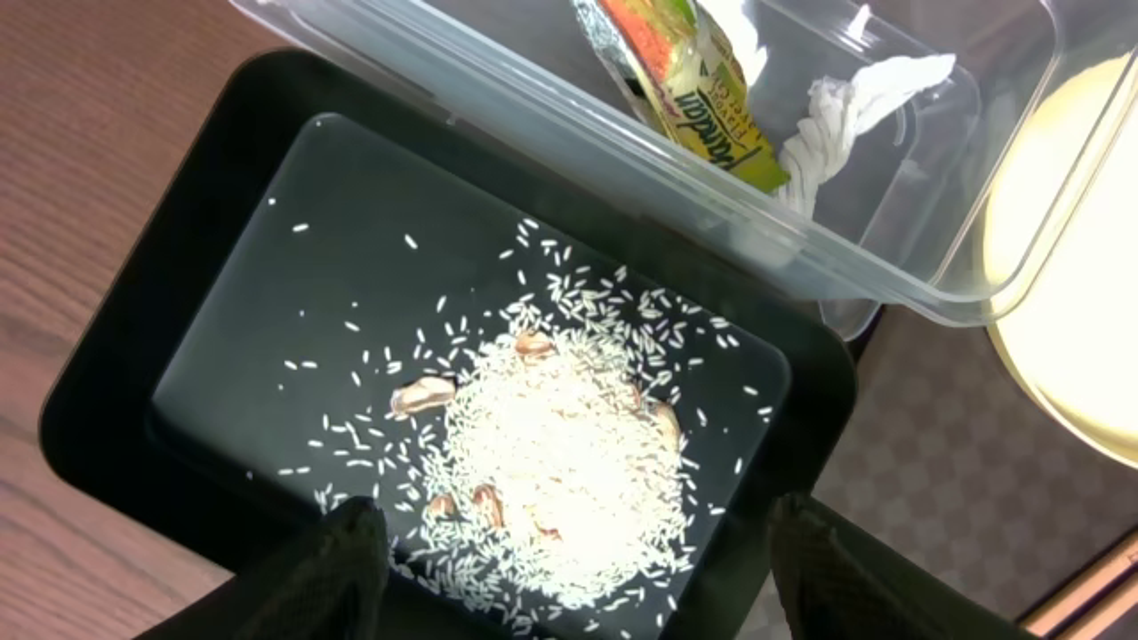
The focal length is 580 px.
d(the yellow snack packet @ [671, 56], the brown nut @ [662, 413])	6 inches
